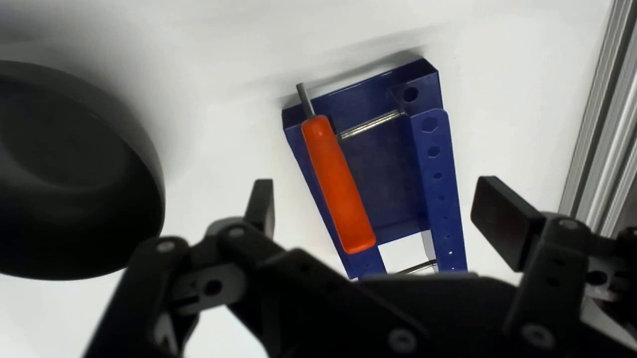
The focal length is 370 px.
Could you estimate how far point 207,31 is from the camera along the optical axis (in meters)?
0.273

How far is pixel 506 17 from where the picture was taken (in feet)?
0.952

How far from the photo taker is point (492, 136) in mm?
346

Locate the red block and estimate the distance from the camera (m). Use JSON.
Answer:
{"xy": [338, 183], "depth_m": 0.267}

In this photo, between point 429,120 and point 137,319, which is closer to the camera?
point 137,319

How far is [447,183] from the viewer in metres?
0.300

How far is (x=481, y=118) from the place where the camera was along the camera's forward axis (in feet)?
1.097

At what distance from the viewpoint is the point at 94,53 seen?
0.274 meters

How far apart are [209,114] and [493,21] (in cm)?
24.2

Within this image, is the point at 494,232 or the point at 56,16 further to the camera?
the point at 56,16

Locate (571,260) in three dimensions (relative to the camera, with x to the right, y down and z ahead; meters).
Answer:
(0.062, 0.020, 0.090)

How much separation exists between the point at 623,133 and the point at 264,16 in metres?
0.344

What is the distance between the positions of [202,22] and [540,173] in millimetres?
347

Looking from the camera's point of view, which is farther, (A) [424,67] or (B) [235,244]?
(A) [424,67]

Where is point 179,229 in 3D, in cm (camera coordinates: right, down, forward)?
(-14.0, 4.9, 36.4)

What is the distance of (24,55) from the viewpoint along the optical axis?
0.270m

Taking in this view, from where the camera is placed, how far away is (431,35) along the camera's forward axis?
0.291 m
